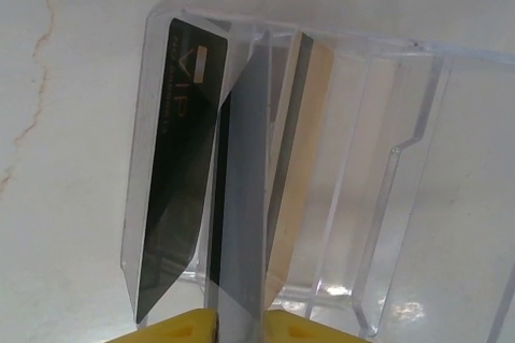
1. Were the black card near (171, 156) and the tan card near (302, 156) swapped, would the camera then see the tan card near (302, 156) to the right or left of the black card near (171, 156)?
left
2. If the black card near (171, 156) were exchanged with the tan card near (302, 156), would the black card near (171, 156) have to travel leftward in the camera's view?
no
